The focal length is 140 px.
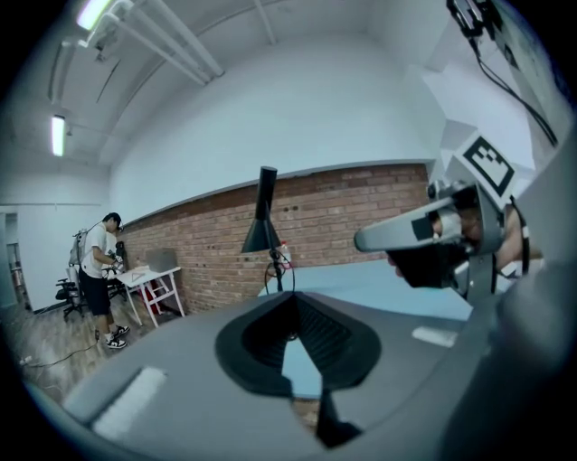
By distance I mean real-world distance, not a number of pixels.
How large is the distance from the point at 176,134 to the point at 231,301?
1.814 meters

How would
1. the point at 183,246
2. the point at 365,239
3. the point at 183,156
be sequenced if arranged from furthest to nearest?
the point at 183,246
the point at 183,156
the point at 365,239

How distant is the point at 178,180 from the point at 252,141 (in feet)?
2.668

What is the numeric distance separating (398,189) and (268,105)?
113.3 centimetres

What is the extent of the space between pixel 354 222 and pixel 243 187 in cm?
87.1

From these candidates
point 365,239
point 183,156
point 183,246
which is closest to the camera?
point 365,239

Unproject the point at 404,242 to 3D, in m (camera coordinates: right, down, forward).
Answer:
(0.097, 0.011, 0.094)

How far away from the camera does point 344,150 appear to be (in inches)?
28.78

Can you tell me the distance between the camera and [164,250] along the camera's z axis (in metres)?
1.332

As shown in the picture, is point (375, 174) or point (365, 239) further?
point (375, 174)

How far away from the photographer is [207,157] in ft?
3.084

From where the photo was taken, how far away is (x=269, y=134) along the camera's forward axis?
0.819m

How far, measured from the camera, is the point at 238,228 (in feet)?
3.536

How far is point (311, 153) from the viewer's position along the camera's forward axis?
77.6 cm

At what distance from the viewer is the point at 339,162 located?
0.746 m

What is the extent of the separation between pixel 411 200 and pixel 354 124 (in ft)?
2.162

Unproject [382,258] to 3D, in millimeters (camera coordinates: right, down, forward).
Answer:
(668, 200, 855)

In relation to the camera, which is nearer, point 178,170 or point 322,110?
point 322,110

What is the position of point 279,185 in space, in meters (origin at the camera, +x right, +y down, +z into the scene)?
(-0.070, -0.330, 0.973)

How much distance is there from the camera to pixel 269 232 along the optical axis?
382 mm

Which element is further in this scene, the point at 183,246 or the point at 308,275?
the point at 183,246

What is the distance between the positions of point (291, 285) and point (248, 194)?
73.8 cm

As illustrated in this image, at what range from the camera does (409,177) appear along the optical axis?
29.87 inches
